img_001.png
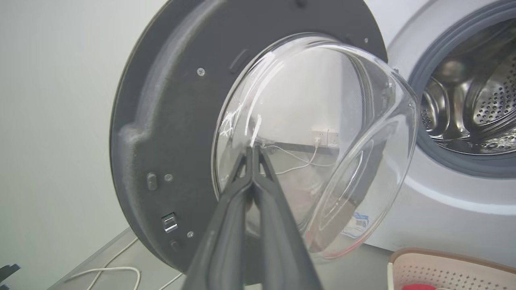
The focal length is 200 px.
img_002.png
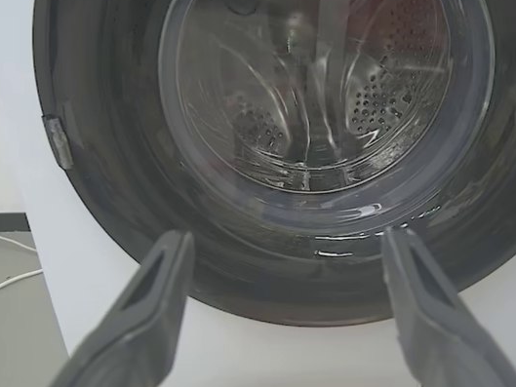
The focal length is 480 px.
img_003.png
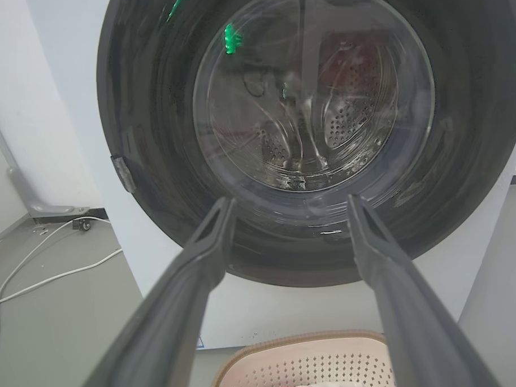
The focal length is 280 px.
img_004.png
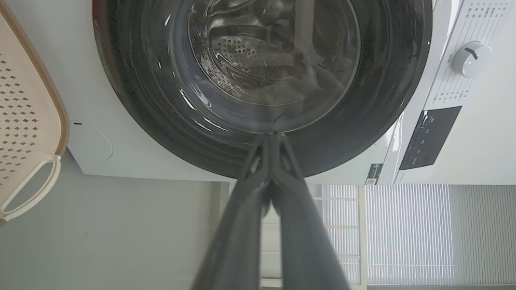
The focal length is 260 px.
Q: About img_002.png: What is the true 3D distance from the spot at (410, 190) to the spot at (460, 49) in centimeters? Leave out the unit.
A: 14.7
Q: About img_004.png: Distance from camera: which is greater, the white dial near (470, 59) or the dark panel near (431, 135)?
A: dark panel
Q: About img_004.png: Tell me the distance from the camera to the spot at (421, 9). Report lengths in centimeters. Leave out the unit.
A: 30.5
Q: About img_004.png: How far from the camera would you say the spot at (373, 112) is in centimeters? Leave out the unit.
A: 41.3
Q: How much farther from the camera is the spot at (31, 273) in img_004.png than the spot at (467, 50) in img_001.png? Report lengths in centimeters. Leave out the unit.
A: 22.3
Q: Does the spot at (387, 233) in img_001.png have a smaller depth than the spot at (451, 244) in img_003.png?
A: no
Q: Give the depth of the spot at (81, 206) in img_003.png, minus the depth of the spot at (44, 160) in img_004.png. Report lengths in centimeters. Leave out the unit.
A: 72.4
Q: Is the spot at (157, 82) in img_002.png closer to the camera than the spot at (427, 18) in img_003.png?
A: no
